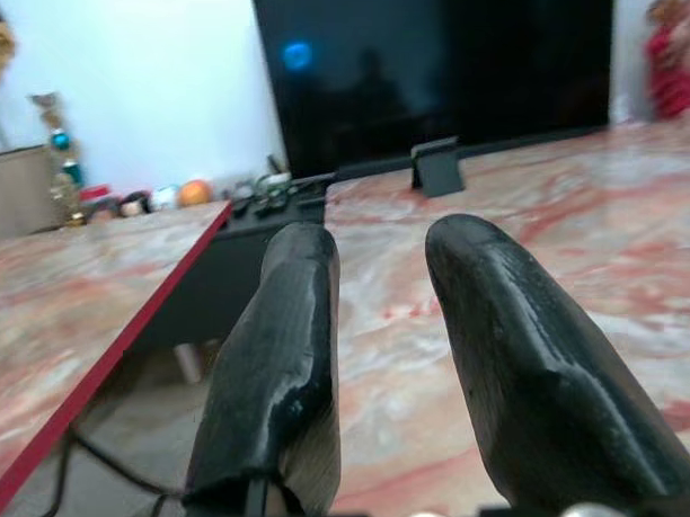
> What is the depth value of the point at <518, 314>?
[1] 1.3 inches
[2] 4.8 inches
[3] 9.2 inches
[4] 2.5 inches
[4]
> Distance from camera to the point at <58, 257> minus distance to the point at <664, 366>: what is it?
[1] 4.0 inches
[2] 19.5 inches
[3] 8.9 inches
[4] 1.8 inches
[2]
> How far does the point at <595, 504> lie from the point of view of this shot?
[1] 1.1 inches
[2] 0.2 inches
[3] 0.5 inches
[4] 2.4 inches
[4]
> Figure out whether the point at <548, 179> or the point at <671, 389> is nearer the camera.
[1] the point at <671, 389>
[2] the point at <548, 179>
[1]
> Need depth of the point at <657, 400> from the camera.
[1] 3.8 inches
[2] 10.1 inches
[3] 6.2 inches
[2]
